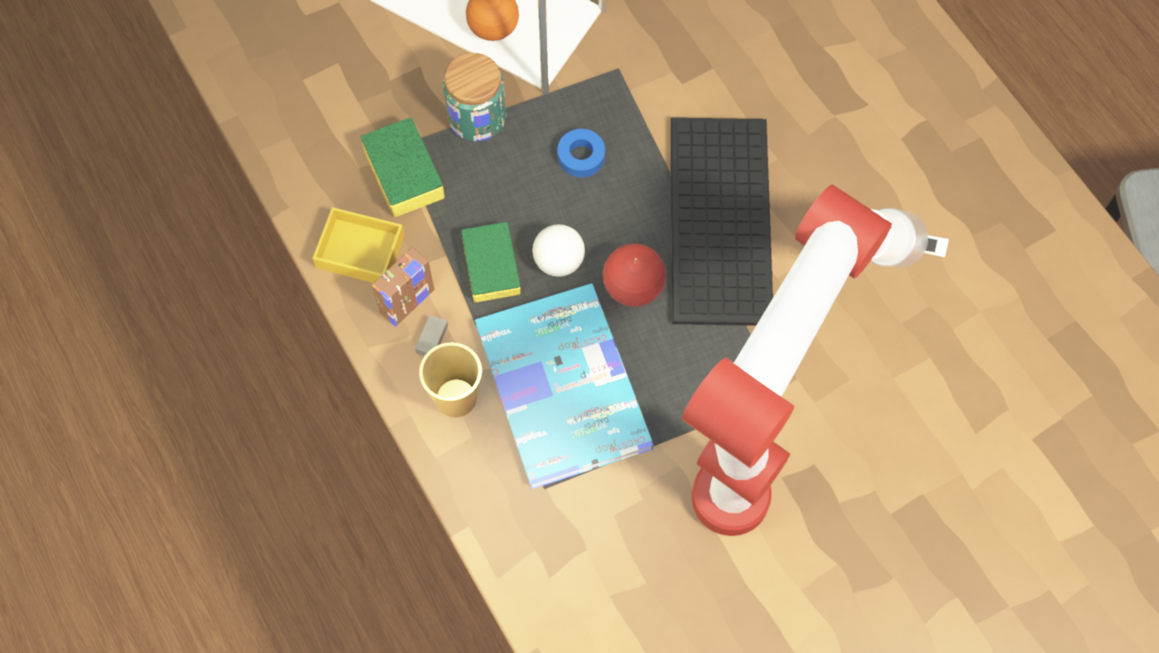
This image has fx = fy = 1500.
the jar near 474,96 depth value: 194 centimetres
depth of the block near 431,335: 191 centimetres
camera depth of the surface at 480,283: 192 centimetres
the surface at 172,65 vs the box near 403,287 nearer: The box near 403,287
